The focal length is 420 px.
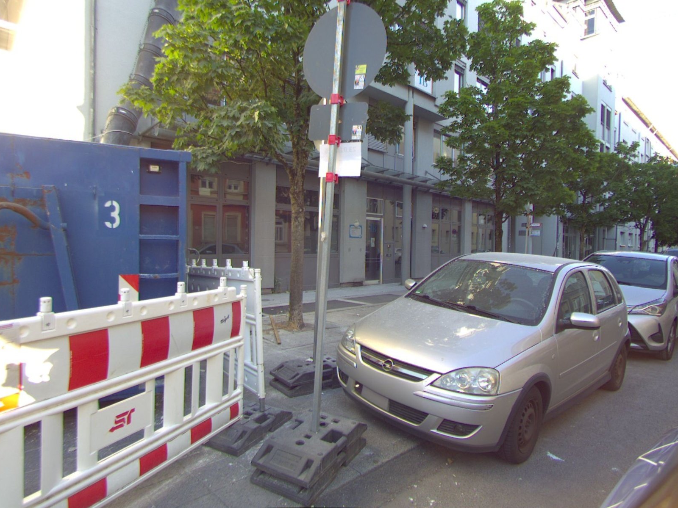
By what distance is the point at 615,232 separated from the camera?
3993 centimetres

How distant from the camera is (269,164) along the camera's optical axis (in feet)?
36.2

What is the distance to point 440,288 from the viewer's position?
421 cm

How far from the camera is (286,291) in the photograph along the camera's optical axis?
1170cm

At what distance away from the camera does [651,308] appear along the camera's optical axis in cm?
623

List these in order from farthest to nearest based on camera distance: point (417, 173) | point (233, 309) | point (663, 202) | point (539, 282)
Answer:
point (663, 202)
point (417, 173)
point (233, 309)
point (539, 282)

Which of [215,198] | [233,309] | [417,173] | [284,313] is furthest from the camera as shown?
[417,173]

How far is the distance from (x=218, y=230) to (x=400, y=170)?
6.23 m

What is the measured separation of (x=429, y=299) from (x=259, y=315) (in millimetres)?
4542

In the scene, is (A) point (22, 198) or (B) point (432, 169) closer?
(A) point (22, 198)

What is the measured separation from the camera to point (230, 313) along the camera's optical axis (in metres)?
7.98

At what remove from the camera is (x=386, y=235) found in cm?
1833

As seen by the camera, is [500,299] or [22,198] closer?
[22,198]

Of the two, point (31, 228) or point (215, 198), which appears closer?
point (31, 228)

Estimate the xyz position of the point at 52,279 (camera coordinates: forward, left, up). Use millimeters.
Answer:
(2914, 2060, -177)

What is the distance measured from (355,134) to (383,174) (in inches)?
408

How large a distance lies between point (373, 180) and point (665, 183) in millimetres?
20296

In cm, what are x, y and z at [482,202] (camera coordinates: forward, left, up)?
(2034, -678, 237)

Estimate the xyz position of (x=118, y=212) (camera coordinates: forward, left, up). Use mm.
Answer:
(3162, 1706, 308)

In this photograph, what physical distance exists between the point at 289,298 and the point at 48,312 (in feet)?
23.7

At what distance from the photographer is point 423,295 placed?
4240 millimetres

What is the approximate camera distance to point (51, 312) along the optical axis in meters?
2.93

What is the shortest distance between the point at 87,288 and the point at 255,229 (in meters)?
7.99
